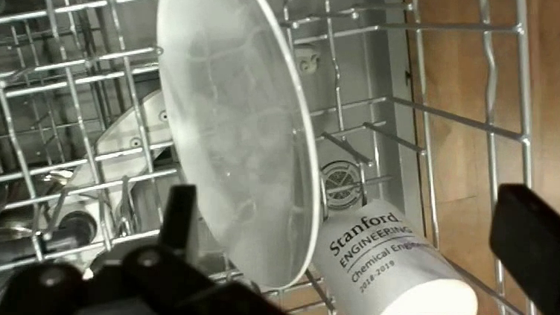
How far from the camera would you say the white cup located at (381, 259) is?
About 37.1 centimeters.
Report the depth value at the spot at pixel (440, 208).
About 116.3 centimeters.
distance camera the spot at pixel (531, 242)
About 14.5 centimeters.
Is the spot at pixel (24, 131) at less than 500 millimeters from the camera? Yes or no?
No.
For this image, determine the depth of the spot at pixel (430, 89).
About 109.6 centimeters.
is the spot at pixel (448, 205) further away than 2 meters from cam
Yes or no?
No.
